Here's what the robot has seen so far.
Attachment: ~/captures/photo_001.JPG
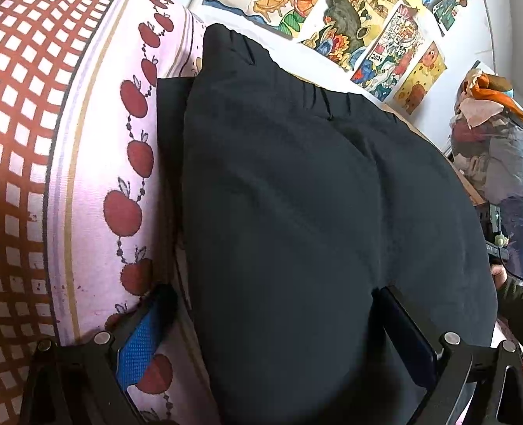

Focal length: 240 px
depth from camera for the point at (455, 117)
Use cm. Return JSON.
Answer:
{"estimate_cm": 60.2}
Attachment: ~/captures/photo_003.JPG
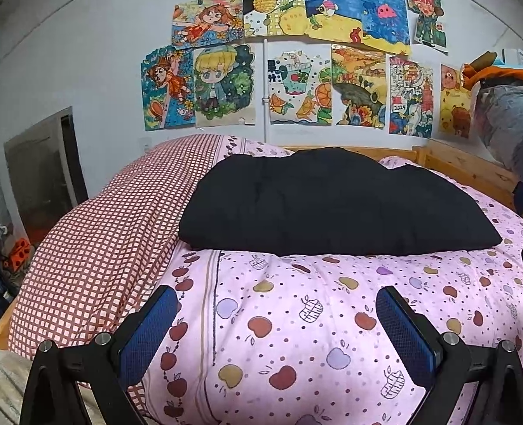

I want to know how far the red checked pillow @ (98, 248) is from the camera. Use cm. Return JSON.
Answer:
{"estimate_cm": 25.9}
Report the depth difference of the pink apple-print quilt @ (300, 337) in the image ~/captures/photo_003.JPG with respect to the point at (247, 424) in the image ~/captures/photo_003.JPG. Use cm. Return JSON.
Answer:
{"estimate_cm": 4.4}
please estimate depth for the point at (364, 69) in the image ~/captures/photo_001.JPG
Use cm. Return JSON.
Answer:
{"estimate_cm": 65.2}
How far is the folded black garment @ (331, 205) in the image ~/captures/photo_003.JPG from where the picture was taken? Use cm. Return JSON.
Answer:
{"estimate_cm": 29.2}
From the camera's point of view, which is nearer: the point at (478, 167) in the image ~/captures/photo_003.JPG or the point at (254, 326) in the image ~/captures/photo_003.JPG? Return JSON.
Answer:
{"estimate": "point at (254, 326) in the image ~/captures/photo_003.JPG"}
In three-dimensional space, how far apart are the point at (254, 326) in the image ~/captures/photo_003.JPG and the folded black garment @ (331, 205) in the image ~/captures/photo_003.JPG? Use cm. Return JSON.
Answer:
{"estimate_cm": 17.9}
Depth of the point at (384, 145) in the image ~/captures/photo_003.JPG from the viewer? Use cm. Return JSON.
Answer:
{"estimate_cm": 95.6}
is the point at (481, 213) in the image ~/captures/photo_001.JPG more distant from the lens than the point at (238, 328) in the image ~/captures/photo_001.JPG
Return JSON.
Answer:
{"estimate": true}
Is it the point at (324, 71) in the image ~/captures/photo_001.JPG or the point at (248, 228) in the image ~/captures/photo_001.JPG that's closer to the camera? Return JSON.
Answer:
{"estimate": "point at (248, 228) in the image ~/captures/photo_001.JPG"}
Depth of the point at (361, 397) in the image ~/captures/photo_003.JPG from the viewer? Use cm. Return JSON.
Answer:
{"estimate_cm": 11.8}
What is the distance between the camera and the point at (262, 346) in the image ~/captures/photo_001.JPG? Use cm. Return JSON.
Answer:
{"estimate_cm": 7.2}
